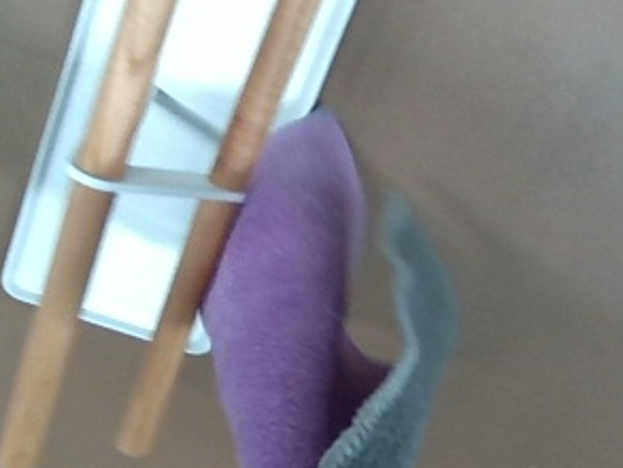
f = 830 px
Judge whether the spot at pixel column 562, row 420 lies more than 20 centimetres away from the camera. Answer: yes
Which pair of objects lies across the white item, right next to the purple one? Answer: Two wooden sticks
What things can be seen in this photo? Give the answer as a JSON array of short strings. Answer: ["white tray-like object", "two wooden sticks", "purple and grey cloth", "brown surface"]
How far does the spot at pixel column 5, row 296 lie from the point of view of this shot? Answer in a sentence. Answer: The image puts the spot at pixel column 5, row 296 at a depth of 42.6 centimetres.
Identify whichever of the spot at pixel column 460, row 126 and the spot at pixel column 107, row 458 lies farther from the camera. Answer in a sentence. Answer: Between the spot at pixel column 460, row 126 and the spot at pixel column 107, row 458, the more distant from the lens is the spot at pixel column 107, row 458.
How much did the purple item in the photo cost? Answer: Can't tell from the photo
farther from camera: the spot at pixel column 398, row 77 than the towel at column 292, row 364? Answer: yes
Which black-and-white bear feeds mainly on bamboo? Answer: The giant panda
